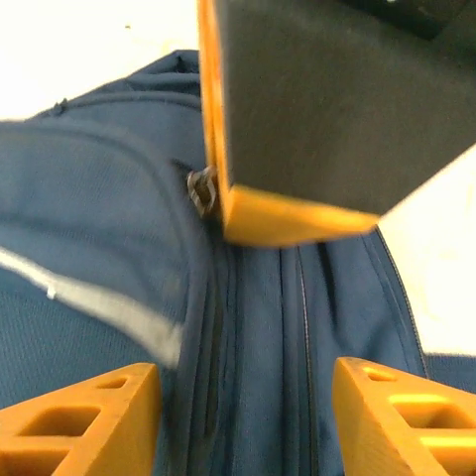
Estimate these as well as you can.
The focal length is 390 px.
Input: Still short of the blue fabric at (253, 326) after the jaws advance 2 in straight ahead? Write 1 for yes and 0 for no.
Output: 0
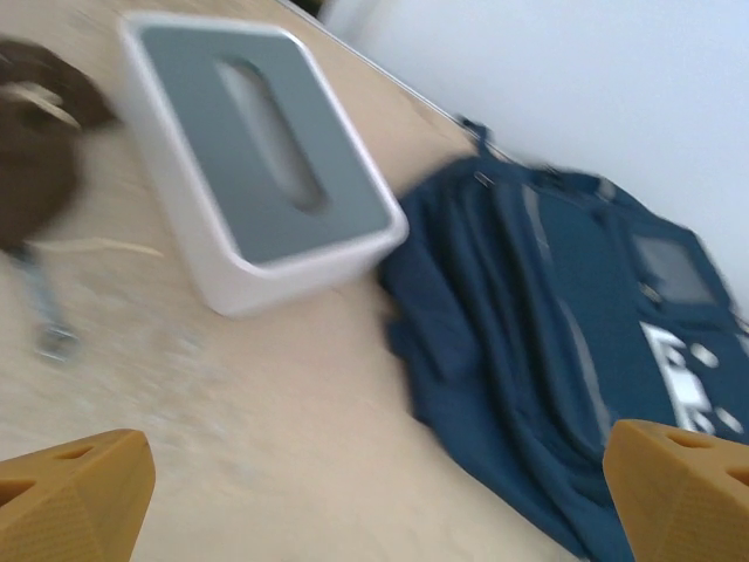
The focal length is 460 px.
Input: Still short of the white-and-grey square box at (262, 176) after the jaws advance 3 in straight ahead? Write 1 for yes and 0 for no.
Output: 1
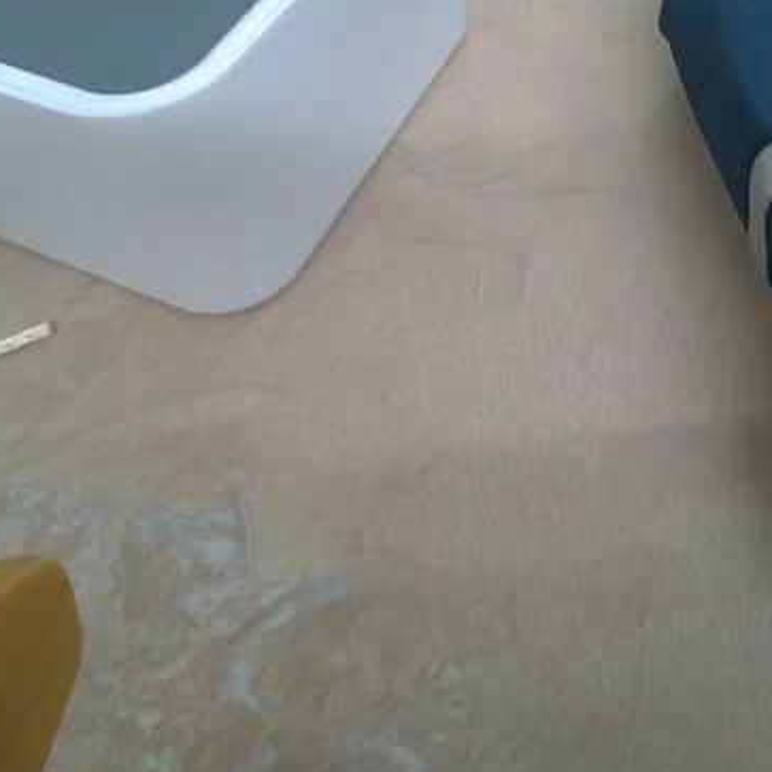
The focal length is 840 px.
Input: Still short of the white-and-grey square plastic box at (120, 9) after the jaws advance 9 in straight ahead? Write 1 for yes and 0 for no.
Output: 0
